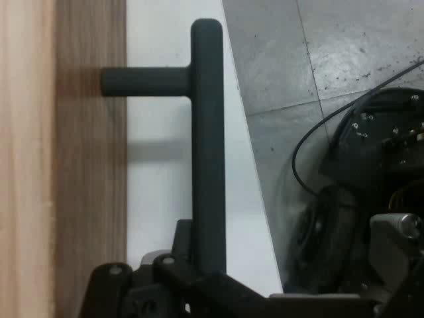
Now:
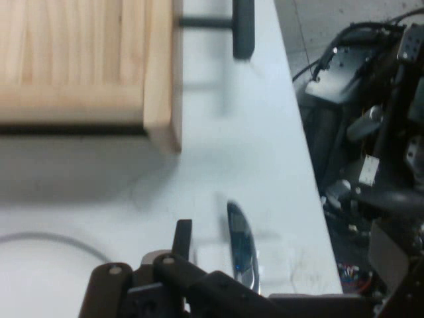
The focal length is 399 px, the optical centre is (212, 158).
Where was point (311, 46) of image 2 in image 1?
[326, 95]
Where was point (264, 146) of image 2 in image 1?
out of view
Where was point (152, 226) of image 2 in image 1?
out of view
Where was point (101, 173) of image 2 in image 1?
out of view
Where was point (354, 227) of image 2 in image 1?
out of view
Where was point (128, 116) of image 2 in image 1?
out of view
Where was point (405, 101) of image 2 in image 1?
out of view
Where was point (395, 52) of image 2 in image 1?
out of view
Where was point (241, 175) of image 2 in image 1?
out of view
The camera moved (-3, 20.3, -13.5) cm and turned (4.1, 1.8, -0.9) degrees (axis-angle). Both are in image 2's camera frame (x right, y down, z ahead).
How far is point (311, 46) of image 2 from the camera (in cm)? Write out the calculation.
Same point in image 1: (326, 95)
Lens distortion: small
With the camera's turn undone = (326, 95) rotated by (-4.1, -1.8, 0.9) degrees = (312, 126)
Disparity in y = 126 − 46 = 80 px
Pixels from centre = 126 − 158 = -32 px
Depth = (focal length × move down − pixels from centre × move ahead) / disparity = (399 × 20.3 − (-32) × (-13.5)) / 80 = (8099.7 − 432) / 80 = 7667.7 / 80 = 95.8 cm
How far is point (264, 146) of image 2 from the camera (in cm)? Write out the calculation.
Same point in image 1: out of view, so can't triangulate
Depth ≈ 34.2 cm
